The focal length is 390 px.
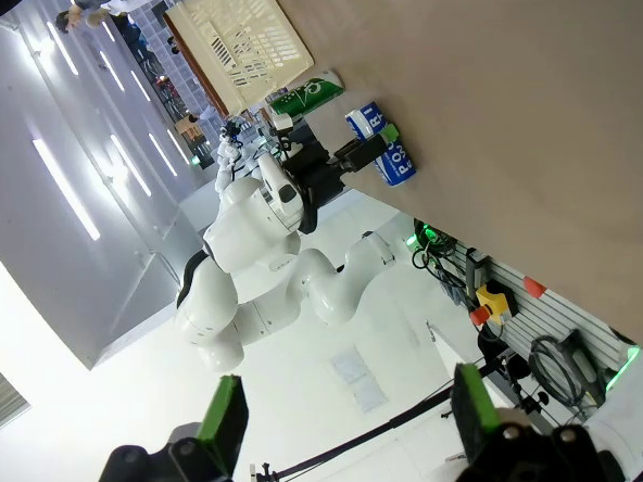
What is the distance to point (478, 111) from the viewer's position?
1.161ft

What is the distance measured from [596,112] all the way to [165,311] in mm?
2142

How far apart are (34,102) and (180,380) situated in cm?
292.0

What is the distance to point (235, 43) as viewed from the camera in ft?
2.211

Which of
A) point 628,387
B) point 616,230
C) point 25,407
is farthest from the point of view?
point 25,407

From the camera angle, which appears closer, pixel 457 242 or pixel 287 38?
pixel 287 38

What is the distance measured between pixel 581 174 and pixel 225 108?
0.628m

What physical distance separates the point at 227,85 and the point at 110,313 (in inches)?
93.62

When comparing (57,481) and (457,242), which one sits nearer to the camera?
(457,242)

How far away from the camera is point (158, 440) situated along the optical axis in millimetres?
2086

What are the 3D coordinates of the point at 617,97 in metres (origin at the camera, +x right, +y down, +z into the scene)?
(0.190, -0.095, 0.188)

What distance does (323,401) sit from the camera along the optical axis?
232.6 cm

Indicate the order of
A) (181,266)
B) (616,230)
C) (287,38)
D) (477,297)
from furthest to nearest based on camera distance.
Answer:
1. (181,266)
2. (477,297)
3. (287,38)
4. (616,230)

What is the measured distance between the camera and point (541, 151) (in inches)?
11.79

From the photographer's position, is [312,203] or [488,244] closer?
[488,244]

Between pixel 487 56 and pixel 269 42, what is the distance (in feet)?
1.717

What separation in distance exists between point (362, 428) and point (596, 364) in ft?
7.312

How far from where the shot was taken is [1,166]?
6.566ft

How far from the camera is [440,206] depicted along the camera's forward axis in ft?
1.949

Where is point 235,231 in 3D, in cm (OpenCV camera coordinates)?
(-12.9, -1.4, 57.6)

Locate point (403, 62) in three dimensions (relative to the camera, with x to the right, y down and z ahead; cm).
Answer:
(9.8, -21.5, 42.9)

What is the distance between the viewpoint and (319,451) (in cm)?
249.2

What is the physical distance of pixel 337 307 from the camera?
1.000 metres
